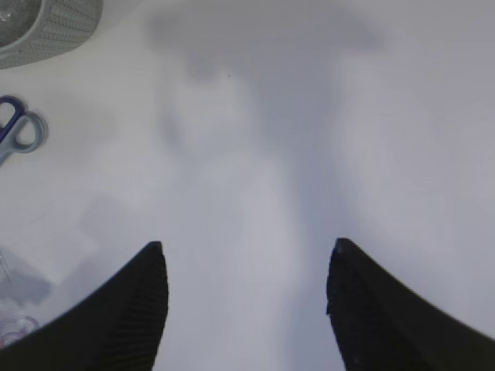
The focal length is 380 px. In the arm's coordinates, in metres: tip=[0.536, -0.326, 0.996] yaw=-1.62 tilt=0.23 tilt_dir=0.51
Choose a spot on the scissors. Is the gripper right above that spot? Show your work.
Scissors: at (21, 117)
Where the gripper would land: (270, 148)
Error right in the picture ≈ -0.207 m
Error up in the picture ≈ 0.022 m
Picture right, in the arm's axes = (cos(yaw), sin(yaw)) = (cos(-1.62), sin(-1.62)) = (-0.049, -0.999)
Picture up, in the arm's axes = (-sin(yaw), cos(yaw)) = (0.999, -0.049)
Move = error right × picture right + error up × picture up = -0.207 × (-0.049, -0.999) + 0.022 × (0.999, -0.049) = (0.032, 0.206) m
New position = tip + move = (0.536, -0.326) + (0.032, 0.206) = (0.568, -0.120) m
Distance to move = √(0.032² + 0.206²) = 0.208 m
Lined up (within 0.02 m)? 0.208 ≥ 0.02, so no
